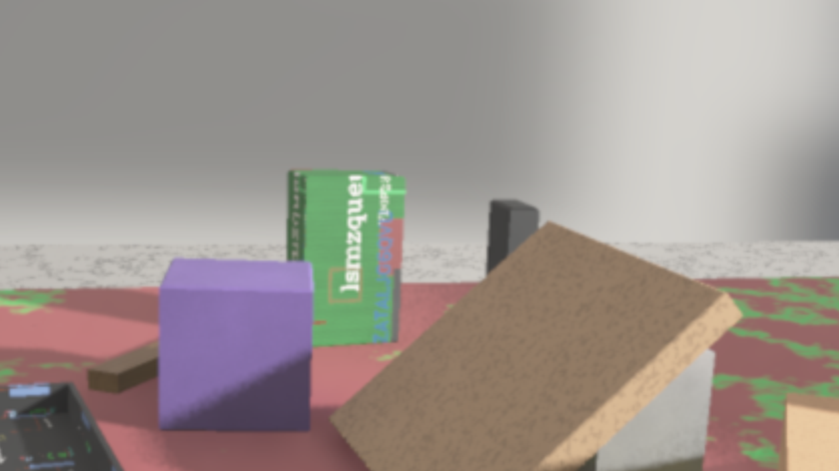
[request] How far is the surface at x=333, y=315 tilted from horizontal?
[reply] 90 degrees.
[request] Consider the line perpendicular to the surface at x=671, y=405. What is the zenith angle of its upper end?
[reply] 90 degrees.
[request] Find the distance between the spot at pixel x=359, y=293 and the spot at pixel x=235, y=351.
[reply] 13 cm.
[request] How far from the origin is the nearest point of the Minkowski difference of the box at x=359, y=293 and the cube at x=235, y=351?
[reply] 7 cm.
